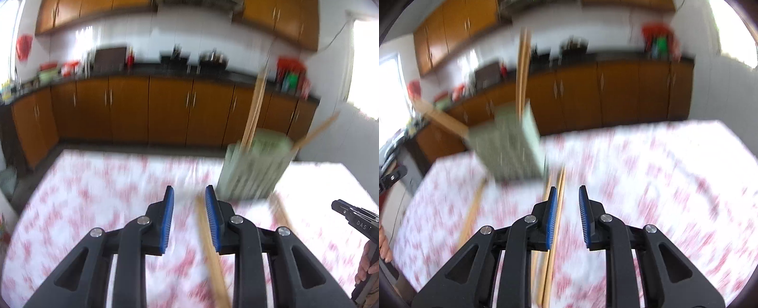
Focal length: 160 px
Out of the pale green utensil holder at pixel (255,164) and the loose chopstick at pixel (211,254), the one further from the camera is the pale green utensil holder.
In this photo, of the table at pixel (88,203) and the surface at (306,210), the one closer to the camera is the table at pixel (88,203).
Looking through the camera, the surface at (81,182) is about 0.31 meters away.
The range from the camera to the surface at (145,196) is 0.32 meters.
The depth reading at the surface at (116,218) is 0.26 meters.
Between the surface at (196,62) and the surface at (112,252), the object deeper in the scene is the surface at (196,62).
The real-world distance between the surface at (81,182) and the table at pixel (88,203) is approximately 0.07 meters.
